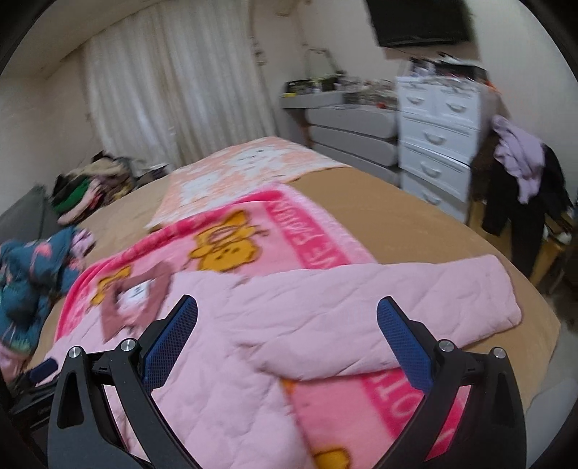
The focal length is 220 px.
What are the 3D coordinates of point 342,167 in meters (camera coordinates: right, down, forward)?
(0.200, -0.254, 0.760)

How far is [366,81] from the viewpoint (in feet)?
4.98

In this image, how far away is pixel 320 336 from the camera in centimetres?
24.7

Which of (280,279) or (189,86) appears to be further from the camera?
(189,86)

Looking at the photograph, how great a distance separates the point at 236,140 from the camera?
2.53m

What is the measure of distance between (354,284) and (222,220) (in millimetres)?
430

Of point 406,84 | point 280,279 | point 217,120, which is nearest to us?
point 280,279

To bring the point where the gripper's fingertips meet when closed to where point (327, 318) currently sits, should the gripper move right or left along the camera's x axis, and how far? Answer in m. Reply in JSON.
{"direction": "right", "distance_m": 0.050}

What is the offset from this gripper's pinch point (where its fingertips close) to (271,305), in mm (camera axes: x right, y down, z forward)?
(-24, 61, 176)

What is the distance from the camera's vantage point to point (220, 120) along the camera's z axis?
232.2 centimetres

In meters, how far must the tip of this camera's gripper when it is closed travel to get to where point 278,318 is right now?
0.17

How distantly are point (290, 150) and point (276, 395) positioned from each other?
1081 millimetres

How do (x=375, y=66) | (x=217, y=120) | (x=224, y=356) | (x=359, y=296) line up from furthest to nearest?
(x=217, y=120) → (x=375, y=66) → (x=359, y=296) → (x=224, y=356)

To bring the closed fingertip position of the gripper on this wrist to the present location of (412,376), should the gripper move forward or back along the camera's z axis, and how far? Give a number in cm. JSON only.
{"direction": "back", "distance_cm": 6.4}

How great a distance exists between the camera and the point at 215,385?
8.93 inches

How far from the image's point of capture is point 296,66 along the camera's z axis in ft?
7.46

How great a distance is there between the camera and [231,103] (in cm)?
226.3

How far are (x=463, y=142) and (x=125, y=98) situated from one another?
3.10 metres

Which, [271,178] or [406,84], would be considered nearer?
[271,178]

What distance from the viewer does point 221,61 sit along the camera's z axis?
1.90 m

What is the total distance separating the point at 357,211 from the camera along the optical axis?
0.52 metres

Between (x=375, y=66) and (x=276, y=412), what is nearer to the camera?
(x=276, y=412)

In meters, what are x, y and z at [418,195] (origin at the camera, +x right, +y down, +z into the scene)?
(0.864, -0.272, 1.251)

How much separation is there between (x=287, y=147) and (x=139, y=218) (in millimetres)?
858

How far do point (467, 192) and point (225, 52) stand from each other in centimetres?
274.2

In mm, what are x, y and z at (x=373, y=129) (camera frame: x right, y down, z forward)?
(591, -737, 1302)

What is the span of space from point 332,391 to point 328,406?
0.02 m
